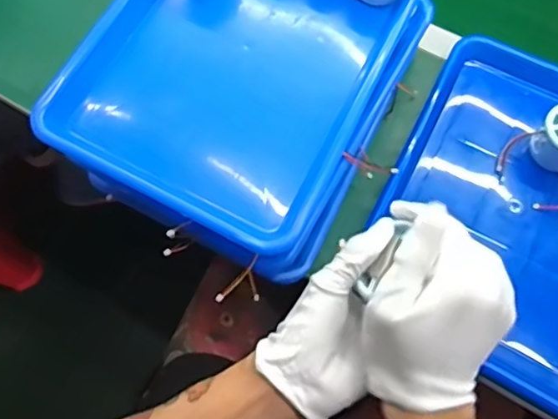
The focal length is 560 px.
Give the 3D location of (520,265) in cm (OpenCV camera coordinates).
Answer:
(24.1, 5.1, 57.5)

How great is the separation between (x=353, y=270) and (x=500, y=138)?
1.070 ft

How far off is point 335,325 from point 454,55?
1.256 ft

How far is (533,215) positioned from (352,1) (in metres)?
0.285

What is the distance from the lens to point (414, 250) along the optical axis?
1.068 ft

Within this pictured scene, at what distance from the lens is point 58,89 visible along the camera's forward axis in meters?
0.475

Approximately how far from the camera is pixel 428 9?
55.1 centimetres

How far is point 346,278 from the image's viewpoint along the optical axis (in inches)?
14.29

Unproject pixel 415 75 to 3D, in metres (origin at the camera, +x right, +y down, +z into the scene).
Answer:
(0.158, -0.157, 0.627)

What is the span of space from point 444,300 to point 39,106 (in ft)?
1.177

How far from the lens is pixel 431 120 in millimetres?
605

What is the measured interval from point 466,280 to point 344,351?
97 millimetres

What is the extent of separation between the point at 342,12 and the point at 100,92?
25.3 centimetres

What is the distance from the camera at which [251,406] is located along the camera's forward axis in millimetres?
375

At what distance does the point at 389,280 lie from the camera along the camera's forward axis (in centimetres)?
32.7

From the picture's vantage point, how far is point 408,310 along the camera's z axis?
32.0 cm

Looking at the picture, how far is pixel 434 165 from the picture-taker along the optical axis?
0.594m

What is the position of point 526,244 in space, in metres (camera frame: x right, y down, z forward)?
(0.249, 0.031, 0.576)
